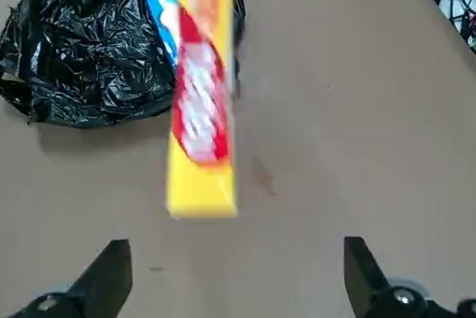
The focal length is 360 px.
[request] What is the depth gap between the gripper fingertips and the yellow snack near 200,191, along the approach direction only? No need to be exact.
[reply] Close to 4 cm.
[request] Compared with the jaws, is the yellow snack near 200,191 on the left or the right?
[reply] Left.
